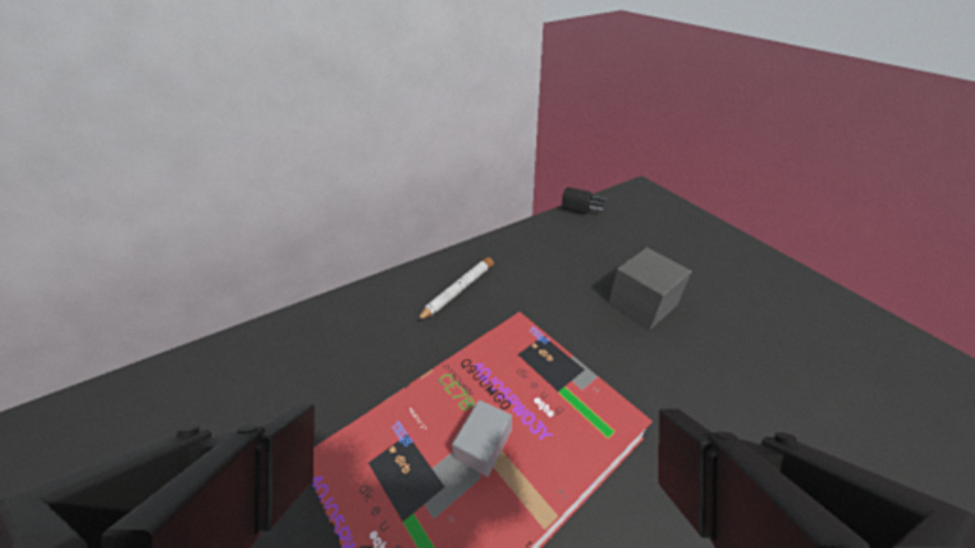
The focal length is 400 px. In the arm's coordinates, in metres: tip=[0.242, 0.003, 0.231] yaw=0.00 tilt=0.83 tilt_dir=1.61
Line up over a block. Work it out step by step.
Block: at (482, 437)
Where the gripper would land, going straight down: below the picture
Offset right in the picture ≈ -0.008 m
Offset up in the picture ≈ 0.070 m
Picture right, in the arm's axes = (cos(yaw), sin(yaw)) = (cos(0.00), sin(0.00)) = (1.000, 0.000)
Picture up, in the arm's axes = (-sin(yaw), cos(yaw)) = (0.000, 1.000)
Move = offset right × picture right + offset up × picture up = -0.008 × (1.000, 0.000) + 0.070 × (0.000, 1.000) = (-0.008, 0.070) m
Target = tip + move = (0.242, 0.003) + (-0.008, 0.070) = (0.234, 0.073) m
Distance to move = √((-0.008)² + 0.070²) = 0.070 m
Lined up already (within 0.02 m)? 0.070 ≥ 0.02, so no
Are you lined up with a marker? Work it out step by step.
Marker: at (456, 288)
Where the gripper would land, going straight down: below the picture
Offset right in the picture ≈ -0.043 m
Offset up in the picture ≈ 0.263 m
Picture right, in the arm's axes = (cos(yaw), sin(yaw)) = (cos(0.00), sin(0.00)) = (1.000, 0.000)
Picture up, in the arm's axes = (-sin(yaw), cos(yaw)) = (0.000, 1.000)
Move = offset right × picture right + offset up × picture up = -0.043 × (1.000, 0.000) + 0.263 × (0.000, 1.000) = (-0.043, 0.263) m
Target = tip + move = (0.242, 0.003) + (-0.043, 0.263) = (0.199, 0.266) m
Distance to move = √((-0.043)² + 0.263²) = 0.266 m
Lined up (within 0.02 m)? 0.266 ≥ 0.02, so no
